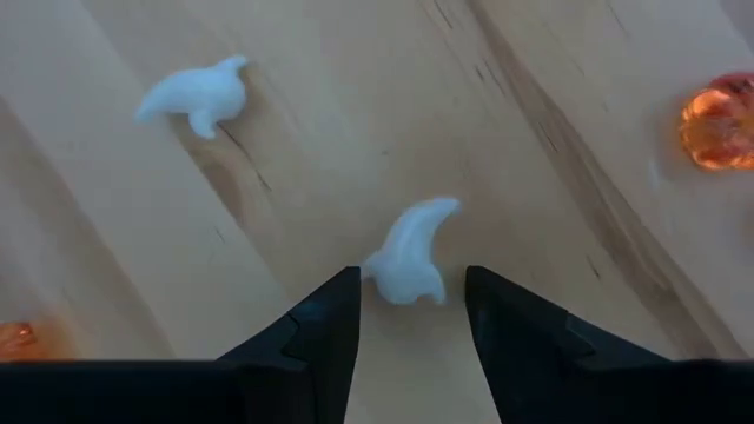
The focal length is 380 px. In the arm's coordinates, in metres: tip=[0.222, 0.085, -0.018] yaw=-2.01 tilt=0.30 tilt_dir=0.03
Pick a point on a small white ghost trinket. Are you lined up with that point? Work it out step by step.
Small white ghost trinket: pixel (412, 250)
Spot straight below the gripper: (416, 280)
Offset right in the picture ≈ -0.001 m
Offset up in the picture ≈ 0.009 m
Picture right, in the arm's axes = (cos(yaw), sin(yaw)) = (cos(-2.01), sin(-2.01)) = (-0.425, -0.905)
Picture up, in the arm's axes = (-sin(yaw), cos(yaw)) = (0.905, -0.425)
Move = offset right * picture right + offset up * picture up = -0.001 * (-0.425, -0.905) + 0.009 * (0.905, -0.425) = (0.009, -0.003) m
Goal = tip + move = (0.222, 0.085) + (0.009, -0.003) = (0.231, 0.082) m
Distance to move = sqrt(0.009^2 + (-0.003)^2) = 0.009 m
Lined up (within 0.02 m)? 0.009 < 0.02, so yes
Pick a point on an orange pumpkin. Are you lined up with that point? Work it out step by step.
Orange pumpkin: pixel (719, 121)
Spot straight below the gripper: (416, 280)
Offset right in the picture ≈ 0.072 m
Offset up in the picture ≈ 0.043 m
Picture right, in the arm's axes = (cos(yaw), sin(yaw)) = (cos(-2.01), sin(-2.01)) = (-0.425, -0.905)
Picture up, in the arm's axes = (-sin(yaw), cos(yaw)) = (0.905, -0.425)
Move = offset right * picture right + offset up * picture up = 0.072 * (-0.425, -0.905) + 0.043 * (0.905, -0.425) = (0.008, -0.083) m
Goal = tip + move = (0.222, 0.085) + (0.008, -0.083) = (0.230, 0.002) m
Distance to move = sqrt(0.008^2 + (-0.083)^2) = 0.083 m
Lined up (within 0.02 m)? 0.083 >= 0.02, so no
